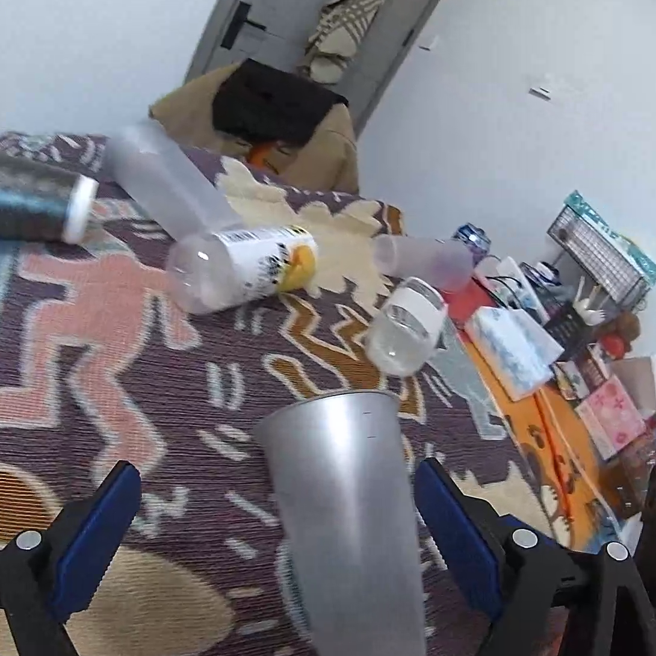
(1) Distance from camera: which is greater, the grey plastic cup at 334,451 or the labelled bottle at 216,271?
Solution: The labelled bottle
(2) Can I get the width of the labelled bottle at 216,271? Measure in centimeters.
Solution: 5.7cm
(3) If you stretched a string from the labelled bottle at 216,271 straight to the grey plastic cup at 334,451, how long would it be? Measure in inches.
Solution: 6.2in
